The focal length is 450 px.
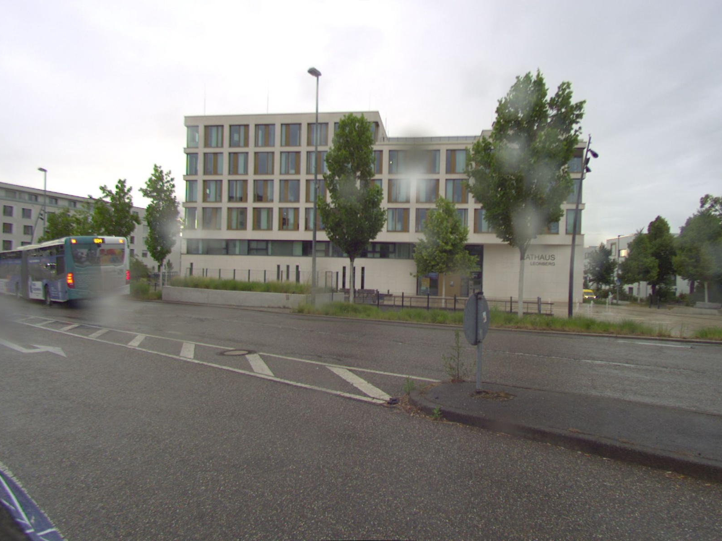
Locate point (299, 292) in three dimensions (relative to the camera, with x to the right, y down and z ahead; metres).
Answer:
(-2.68, 0.95, 19.86)

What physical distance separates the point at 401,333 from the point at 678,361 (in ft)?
20.1

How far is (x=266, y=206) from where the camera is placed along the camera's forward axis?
2119 inches

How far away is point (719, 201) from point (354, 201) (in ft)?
183

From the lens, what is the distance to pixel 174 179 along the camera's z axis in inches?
1031

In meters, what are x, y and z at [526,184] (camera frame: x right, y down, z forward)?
(5.18, -2.62, 13.96)

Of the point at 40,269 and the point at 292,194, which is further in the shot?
the point at 292,194

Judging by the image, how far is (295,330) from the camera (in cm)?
1299

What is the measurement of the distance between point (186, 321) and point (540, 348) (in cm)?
1110

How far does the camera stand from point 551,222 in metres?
14.8

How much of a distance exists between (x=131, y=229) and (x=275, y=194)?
24.8 metres

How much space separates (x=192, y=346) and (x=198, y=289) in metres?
14.2

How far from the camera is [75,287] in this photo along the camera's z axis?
61.8 feet

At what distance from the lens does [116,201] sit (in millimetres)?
29185

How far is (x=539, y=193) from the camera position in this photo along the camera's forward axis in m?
15.5

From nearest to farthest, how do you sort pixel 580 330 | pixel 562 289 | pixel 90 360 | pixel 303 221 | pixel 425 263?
pixel 90 360
pixel 580 330
pixel 425 263
pixel 562 289
pixel 303 221

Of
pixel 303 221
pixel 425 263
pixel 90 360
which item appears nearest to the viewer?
pixel 90 360

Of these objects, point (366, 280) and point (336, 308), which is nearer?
point (336, 308)

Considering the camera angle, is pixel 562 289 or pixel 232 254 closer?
pixel 562 289

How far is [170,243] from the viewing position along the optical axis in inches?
1046

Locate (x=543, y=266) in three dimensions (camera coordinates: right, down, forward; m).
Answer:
(20.20, -0.40, 49.50)

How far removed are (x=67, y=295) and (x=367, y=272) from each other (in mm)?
36246

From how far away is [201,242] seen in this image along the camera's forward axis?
55.6 meters
